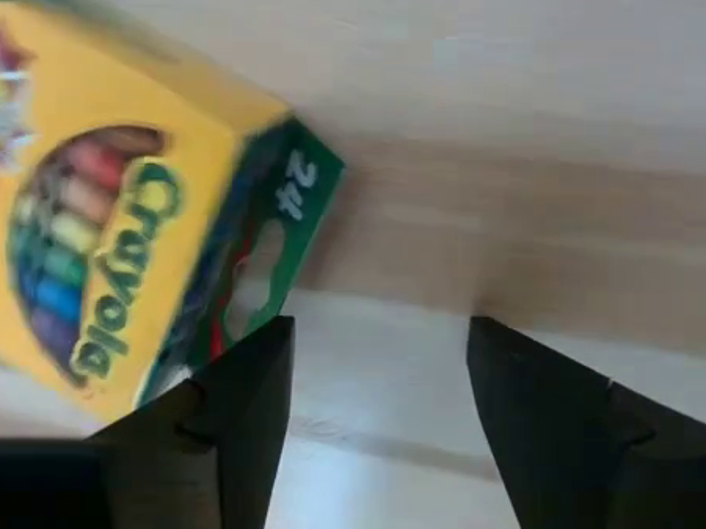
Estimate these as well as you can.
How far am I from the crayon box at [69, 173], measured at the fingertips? 68 mm
